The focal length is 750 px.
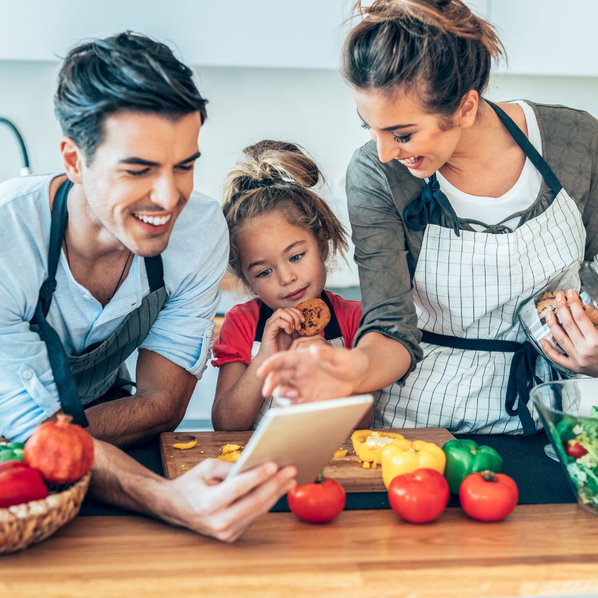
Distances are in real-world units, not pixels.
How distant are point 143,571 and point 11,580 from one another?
17 cm

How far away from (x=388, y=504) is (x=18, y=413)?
0.70 metres

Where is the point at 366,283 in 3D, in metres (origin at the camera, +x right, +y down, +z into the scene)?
(0.15, -0.03, 1.67)

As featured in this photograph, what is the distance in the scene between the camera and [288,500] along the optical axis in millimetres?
1210

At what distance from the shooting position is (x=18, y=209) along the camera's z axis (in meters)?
1.52

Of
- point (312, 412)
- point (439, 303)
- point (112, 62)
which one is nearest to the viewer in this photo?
point (312, 412)

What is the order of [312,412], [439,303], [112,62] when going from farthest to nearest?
1. [439,303]
2. [112,62]
3. [312,412]

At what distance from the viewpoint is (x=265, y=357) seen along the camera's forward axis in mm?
1854

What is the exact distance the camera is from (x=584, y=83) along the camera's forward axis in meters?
3.37

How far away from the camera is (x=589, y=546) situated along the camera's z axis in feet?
3.76

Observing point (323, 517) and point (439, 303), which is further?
point (439, 303)

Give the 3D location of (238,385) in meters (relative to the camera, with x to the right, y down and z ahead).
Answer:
(-0.15, 0.21, 1.85)

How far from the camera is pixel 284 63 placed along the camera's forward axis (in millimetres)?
2746

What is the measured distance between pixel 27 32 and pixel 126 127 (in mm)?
1517

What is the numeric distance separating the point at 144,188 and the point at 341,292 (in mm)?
1886

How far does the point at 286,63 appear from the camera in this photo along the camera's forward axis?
9.02ft

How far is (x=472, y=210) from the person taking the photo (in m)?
1.72

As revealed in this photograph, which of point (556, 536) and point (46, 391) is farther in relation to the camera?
point (46, 391)

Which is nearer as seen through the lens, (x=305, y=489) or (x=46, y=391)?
(x=305, y=489)

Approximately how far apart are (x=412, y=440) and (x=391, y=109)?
0.67 meters

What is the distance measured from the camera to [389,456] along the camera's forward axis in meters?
1.31

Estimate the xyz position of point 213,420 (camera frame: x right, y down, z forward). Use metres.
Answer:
(-0.21, 0.30, 1.88)

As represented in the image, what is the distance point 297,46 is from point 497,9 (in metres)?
0.76
